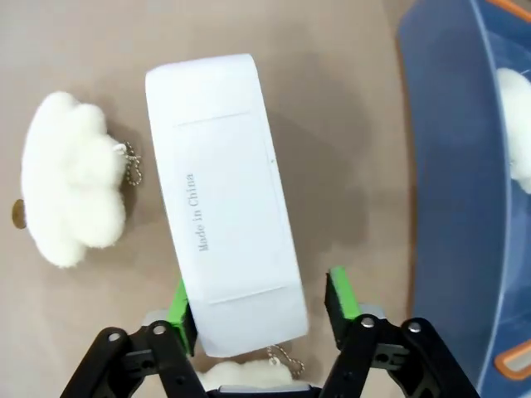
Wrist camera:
> I need the width of the digital clock.
About 1.9 inches across.
> Please tell me whether the digital clock or the bench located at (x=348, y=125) is farther from the camera.
My answer is the bench.
> Estimate, in the real 3D scene, the distance from the digital clock located at (x=225, y=191) to the bench.
roughly 4.4 inches
